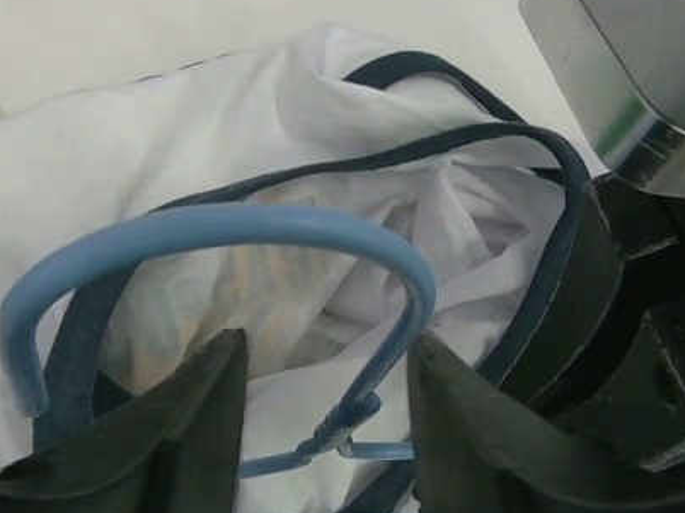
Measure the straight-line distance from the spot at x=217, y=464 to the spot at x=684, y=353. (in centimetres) Around 7.7 cm
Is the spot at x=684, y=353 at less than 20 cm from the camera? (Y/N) Y
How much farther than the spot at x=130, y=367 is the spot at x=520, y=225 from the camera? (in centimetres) Around 4.4 cm
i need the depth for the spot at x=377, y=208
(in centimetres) Around 29.6 cm
